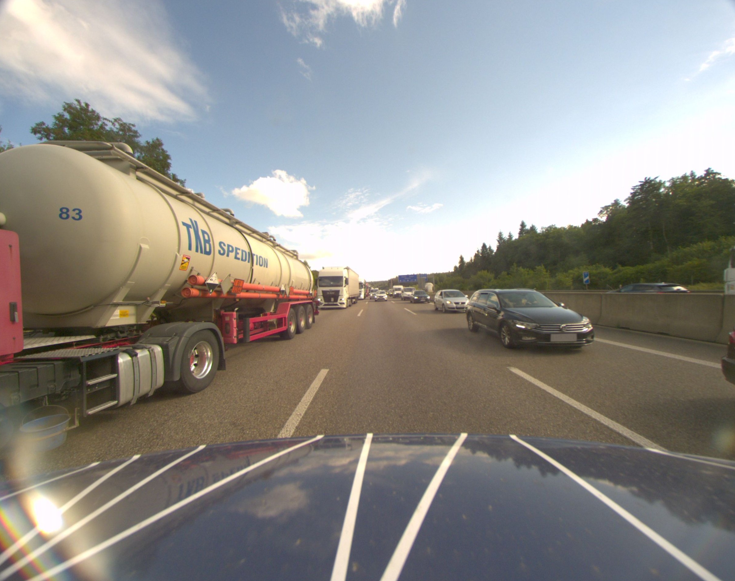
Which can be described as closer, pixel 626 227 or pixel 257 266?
pixel 257 266

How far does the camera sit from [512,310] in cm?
922

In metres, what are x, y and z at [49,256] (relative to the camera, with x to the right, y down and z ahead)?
(-3.48, -0.37, 3.09)

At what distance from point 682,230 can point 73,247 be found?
4128 inches

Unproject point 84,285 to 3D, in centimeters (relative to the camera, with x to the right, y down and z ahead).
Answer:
(-325, -6, 324)

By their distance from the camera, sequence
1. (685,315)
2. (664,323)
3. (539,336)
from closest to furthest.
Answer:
1. (539,336)
2. (685,315)
3. (664,323)

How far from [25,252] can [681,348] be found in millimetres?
12022

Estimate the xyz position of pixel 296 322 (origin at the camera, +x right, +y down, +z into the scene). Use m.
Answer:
(-2.58, 1.17, 10.14)

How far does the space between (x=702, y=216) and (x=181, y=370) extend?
309 ft

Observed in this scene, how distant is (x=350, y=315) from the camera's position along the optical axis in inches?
762

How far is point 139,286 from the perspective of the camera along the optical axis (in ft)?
12.5

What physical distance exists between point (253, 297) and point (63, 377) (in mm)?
4101

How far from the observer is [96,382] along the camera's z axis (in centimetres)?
305

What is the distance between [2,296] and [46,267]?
2.75ft

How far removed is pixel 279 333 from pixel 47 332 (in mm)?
5204

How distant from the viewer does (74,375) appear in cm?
272

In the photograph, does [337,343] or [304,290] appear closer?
[337,343]

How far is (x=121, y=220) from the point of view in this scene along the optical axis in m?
3.45

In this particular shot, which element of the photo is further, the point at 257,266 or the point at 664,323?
the point at 664,323

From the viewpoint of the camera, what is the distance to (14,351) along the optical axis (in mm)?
2520

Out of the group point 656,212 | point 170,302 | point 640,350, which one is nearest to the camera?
point 170,302

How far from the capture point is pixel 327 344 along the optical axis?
353 inches

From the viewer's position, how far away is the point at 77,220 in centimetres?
317
